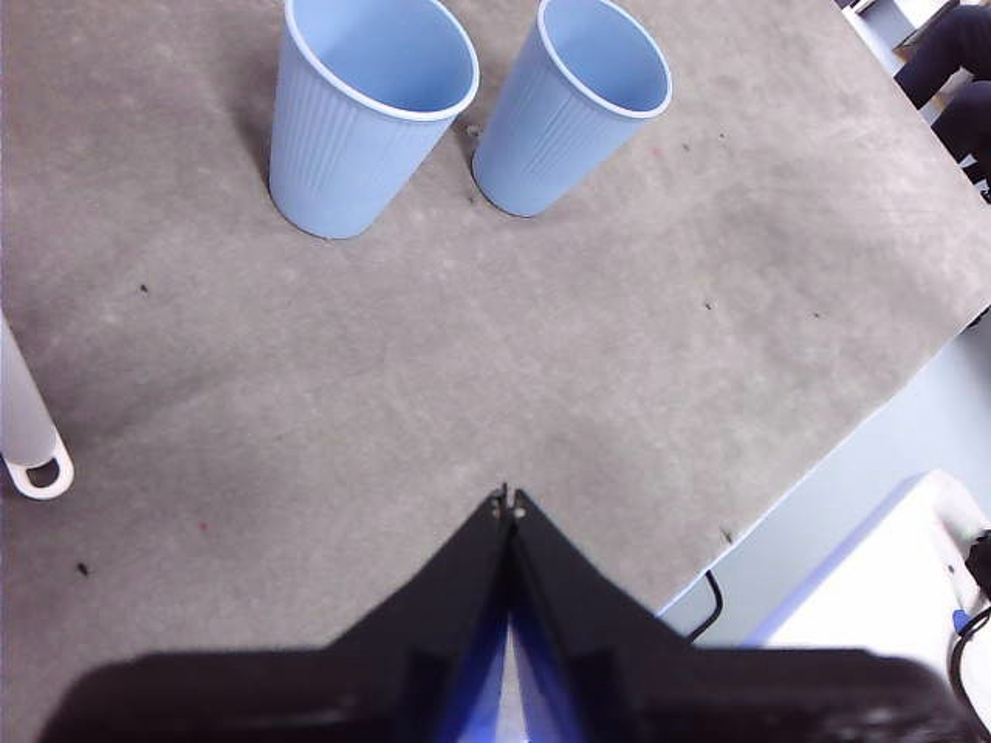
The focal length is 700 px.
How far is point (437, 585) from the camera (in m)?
0.093
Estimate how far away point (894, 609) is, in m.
0.474
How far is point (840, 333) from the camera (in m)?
0.548
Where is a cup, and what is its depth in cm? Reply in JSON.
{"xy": [586, 104], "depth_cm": 34.8}
